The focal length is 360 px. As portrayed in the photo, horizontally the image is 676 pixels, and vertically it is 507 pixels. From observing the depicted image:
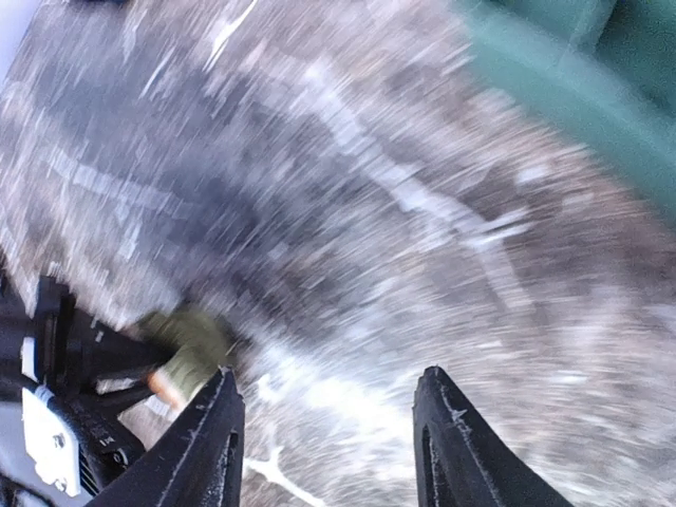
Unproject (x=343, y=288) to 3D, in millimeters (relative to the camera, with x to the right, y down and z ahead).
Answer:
(10, 20, 215)

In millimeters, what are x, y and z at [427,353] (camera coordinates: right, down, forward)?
(58, 57, 200)

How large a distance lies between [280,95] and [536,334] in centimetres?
21.9

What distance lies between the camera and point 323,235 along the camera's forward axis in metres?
0.22

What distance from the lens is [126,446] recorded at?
11.6 centimetres

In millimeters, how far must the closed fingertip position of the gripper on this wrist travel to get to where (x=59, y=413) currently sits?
123

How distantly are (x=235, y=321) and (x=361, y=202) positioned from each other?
117mm

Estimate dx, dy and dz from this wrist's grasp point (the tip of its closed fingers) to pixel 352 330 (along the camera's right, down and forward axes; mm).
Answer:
(14, 15, 133)

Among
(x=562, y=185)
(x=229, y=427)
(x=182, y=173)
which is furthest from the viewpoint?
(x=182, y=173)

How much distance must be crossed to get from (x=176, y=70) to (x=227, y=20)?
2.29 inches

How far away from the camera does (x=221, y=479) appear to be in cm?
6.3

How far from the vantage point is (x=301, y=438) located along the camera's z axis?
0.23m

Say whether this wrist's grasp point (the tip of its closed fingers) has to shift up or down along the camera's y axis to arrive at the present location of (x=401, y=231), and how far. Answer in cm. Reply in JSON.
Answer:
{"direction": "up", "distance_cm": 4.3}

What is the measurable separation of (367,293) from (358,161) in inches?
3.09

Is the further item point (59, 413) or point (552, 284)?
point (552, 284)

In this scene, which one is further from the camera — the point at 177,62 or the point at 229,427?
the point at 177,62

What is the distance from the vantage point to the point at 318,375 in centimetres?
22.2

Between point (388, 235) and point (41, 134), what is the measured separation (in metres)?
0.42

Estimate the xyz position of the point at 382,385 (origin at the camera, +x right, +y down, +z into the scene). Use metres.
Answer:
(0.034, 0.079, 0.209)

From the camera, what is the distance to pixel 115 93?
279 millimetres

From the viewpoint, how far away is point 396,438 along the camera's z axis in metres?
0.21

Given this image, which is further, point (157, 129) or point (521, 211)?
point (157, 129)

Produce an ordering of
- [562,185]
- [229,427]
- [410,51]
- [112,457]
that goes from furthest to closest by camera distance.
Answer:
1. [410,51]
2. [562,185]
3. [112,457]
4. [229,427]

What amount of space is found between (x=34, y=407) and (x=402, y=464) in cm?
21.2

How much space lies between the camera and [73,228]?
300 mm

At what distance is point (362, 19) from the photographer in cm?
20.6

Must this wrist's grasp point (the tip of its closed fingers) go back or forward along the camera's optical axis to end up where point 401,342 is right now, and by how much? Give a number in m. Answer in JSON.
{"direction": "forward", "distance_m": 0.124}
